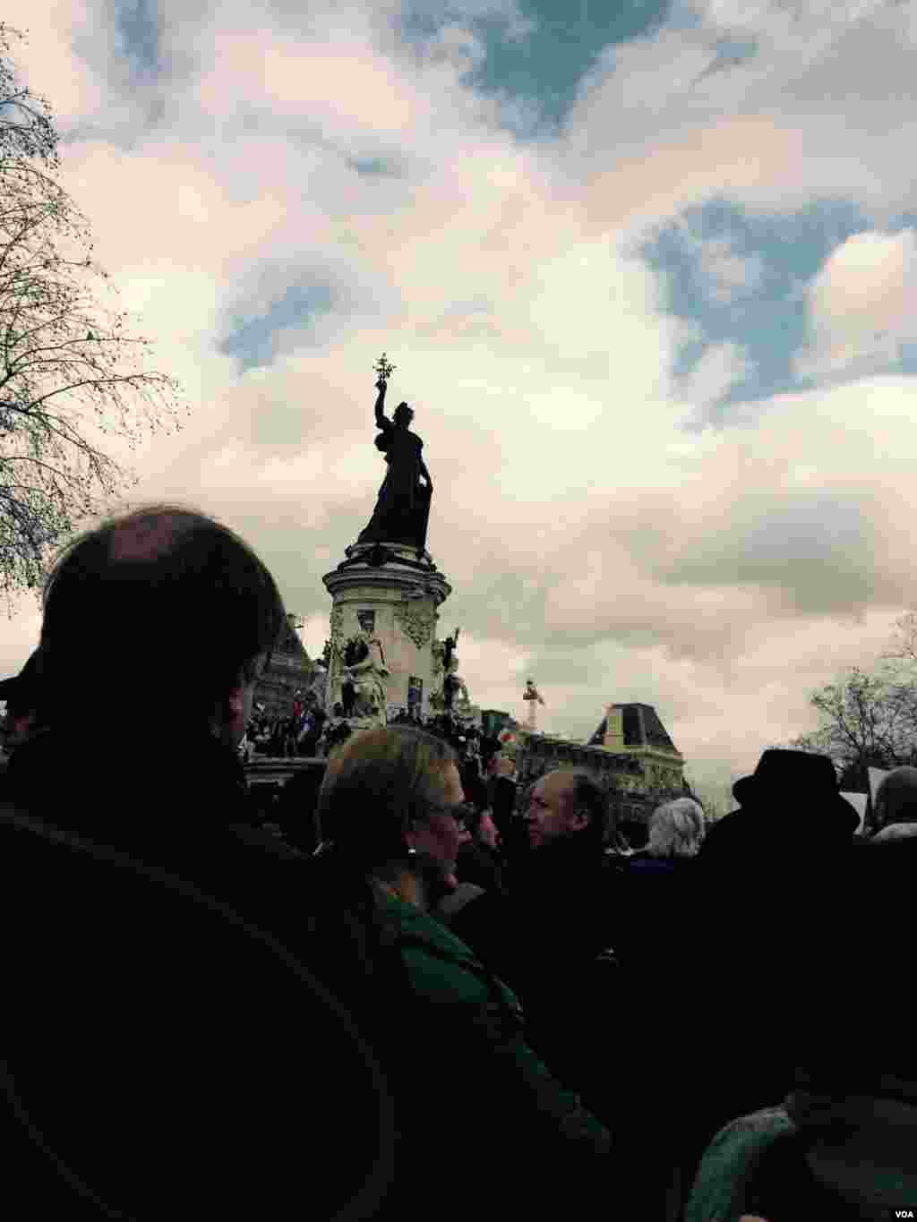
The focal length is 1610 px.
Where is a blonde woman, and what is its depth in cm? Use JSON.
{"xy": [429, 971], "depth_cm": 249.7}
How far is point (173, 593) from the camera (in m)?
2.487
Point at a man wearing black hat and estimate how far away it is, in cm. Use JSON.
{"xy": [763, 929], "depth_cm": 275.6}
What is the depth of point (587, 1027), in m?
3.011
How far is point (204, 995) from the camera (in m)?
2.420
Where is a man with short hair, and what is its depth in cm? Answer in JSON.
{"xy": [558, 930], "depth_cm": 307.8}
